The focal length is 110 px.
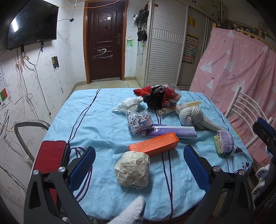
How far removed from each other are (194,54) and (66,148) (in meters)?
2.558

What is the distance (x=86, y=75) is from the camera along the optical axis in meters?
2.072

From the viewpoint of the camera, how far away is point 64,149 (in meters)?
0.160

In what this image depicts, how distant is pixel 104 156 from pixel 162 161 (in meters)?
0.107

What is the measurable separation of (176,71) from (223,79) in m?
1.086

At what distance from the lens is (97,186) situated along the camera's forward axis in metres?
0.134

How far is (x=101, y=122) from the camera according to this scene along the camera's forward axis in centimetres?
24.8

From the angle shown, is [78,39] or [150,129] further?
[78,39]

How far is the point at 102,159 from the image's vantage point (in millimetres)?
173

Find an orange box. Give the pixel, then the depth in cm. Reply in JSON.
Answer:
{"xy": [153, 144], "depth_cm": 18.2}

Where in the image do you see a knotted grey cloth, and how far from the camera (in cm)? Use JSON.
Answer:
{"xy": [192, 117], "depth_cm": 22.8}

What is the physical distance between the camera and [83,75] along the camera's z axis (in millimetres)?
2063

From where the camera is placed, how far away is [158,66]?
1.803 m

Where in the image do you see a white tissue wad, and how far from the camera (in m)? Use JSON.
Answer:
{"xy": [128, 106], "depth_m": 0.269}

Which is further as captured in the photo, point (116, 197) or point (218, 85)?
point (218, 85)

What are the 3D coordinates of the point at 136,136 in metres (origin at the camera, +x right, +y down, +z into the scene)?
(-0.004, 0.041, 0.224)

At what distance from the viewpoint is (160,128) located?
0.227m

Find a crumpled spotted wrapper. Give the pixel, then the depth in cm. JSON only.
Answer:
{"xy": [139, 123], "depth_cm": 21.6}

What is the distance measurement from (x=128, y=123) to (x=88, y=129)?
9.6 cm

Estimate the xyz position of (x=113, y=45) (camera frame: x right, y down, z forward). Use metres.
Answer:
(-0.551, -1.564, 1.853)

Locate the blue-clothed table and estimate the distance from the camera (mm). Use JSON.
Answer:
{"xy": [89, 127], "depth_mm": 230}

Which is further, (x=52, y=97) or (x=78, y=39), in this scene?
(x=78, y=39)

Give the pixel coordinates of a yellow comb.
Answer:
(192,104)
